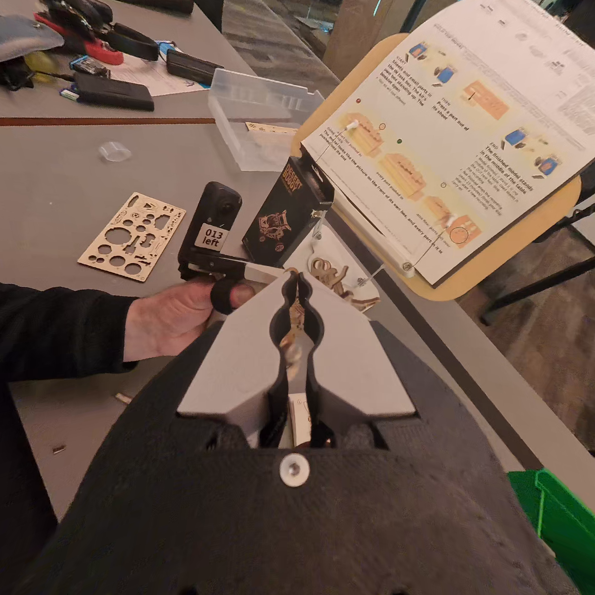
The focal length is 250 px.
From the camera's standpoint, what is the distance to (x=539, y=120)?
312 mm

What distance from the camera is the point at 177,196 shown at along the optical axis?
47.3cm

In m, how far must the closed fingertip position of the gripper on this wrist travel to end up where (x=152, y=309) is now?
0.193

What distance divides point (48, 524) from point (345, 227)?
2.113 feet

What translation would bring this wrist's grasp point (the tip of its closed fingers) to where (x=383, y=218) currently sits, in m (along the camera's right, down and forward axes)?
(0.119, -0.095, 0.197)

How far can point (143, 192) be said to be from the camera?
451 mm

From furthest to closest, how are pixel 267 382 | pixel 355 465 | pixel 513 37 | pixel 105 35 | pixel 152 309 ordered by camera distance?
pixel 105 35, pixel 513 37, pixel 152 309, pixel 267 382, pixel 355 465

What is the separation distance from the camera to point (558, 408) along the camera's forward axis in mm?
1579

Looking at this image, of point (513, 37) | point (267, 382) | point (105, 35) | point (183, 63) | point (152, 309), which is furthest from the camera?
point (183, 63)

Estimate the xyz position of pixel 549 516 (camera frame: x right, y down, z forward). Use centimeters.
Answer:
(37.8, 32.9, 37.5)

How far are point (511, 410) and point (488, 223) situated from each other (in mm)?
426

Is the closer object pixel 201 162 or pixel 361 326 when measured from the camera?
pixel 361 326

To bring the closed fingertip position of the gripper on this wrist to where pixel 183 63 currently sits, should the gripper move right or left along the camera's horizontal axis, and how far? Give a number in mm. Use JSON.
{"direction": "left", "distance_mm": 290}

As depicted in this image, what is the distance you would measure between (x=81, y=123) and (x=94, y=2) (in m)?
0.315

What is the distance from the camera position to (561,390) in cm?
167.1

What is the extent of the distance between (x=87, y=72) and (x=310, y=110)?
0.514 m

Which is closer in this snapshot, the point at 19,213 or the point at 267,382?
the point at 267,382

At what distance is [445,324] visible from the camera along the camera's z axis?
0.568m

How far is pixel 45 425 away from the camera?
0.878 ft

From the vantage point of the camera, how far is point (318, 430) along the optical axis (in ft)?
1.140

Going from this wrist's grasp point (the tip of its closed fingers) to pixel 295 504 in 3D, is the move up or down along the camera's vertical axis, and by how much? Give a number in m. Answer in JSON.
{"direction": "down", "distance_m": 0.052}

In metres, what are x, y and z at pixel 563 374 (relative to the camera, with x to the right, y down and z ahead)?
(1.878, 0.546, 1.762)

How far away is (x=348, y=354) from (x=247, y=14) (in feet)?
13.961

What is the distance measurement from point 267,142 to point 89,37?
455mm

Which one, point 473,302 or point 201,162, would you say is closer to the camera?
point 201,162

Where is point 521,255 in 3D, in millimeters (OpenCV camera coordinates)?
(2168, -410, 2420)

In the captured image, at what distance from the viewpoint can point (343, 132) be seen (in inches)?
14.37
